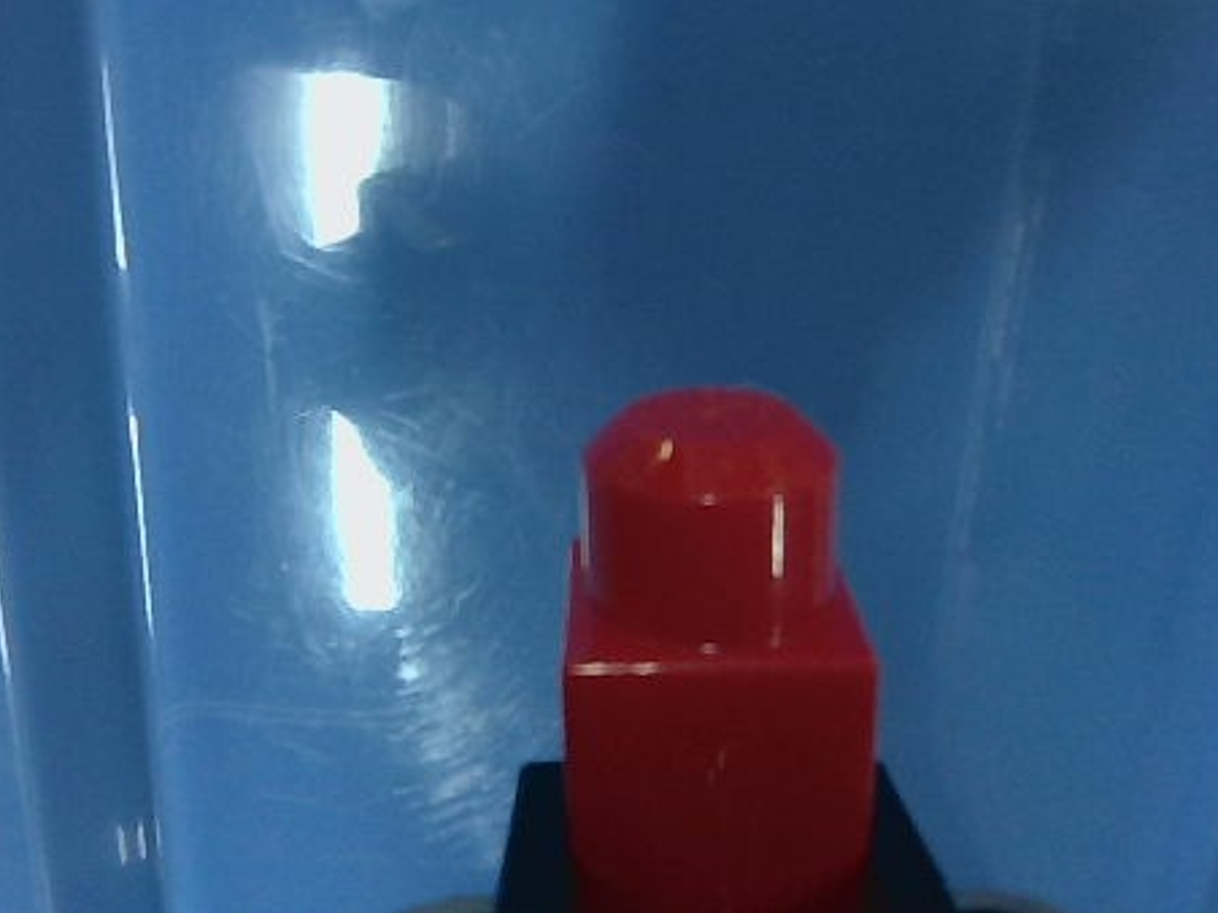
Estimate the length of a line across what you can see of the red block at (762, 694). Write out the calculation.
Physical size: about 3.3 cm
Endpoints: (565, 694), (876, 694)
Apparent size = 876 - 565 = 311 px
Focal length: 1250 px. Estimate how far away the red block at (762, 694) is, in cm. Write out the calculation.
Depth = focal length * physical size / apparent size = 1250 * 3.3 / 311 = 13.3 cm
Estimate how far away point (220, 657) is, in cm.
21.5
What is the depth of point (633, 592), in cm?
13.7
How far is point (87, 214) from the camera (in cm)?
18.5
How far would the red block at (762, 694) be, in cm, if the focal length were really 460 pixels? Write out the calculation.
Depth = focal length * physical size / apparent size = 460 * 3.3 / 311 = 4.9 cm
